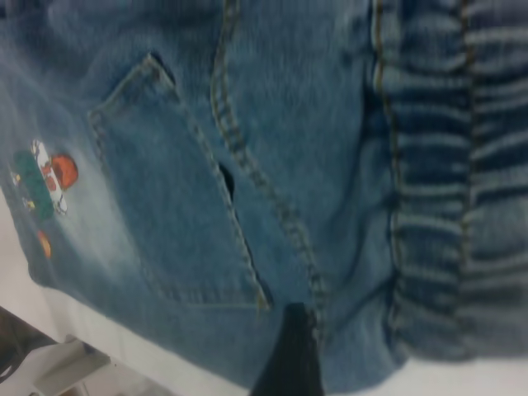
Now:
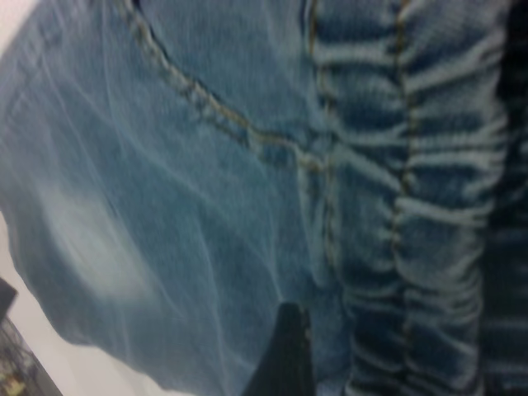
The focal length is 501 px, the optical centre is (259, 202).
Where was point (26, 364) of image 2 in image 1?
out of view
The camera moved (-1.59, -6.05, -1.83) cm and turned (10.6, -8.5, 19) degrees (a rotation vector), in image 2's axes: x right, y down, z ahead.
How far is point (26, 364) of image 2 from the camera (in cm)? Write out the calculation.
Same point in image 1: out of view, so can't triangulate
Depth ≈ 195.8 cm
